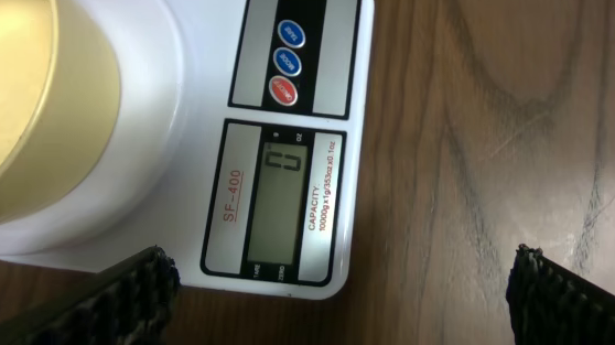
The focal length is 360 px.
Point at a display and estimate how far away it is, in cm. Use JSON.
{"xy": [284, 157], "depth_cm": 16.2}
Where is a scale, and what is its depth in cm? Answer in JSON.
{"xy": [240, 42], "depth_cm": 17.1}
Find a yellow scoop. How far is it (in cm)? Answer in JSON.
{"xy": [54, 75], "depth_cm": 10.5}
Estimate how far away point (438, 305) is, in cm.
16.2
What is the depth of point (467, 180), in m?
0.17
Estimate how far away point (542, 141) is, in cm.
17.3
